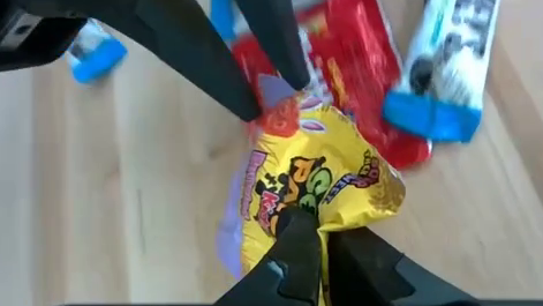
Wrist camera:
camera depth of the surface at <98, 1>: 118 mm.
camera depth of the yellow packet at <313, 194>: 110 mm.
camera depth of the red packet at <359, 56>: 150 mm.
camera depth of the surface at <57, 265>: 210 mm.
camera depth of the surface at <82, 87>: 243 mm.
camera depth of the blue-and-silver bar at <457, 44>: 122 mm.
